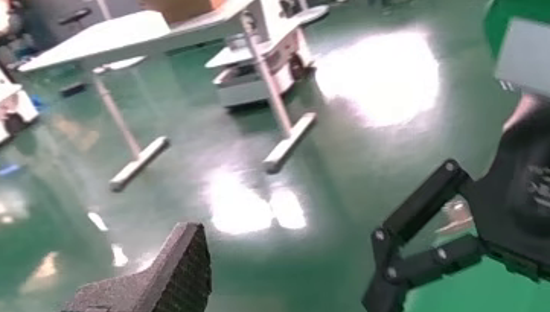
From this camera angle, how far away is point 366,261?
2.032 meters

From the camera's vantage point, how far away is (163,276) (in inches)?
5.26

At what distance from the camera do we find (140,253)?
8.550 ft

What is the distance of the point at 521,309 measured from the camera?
0.687 m
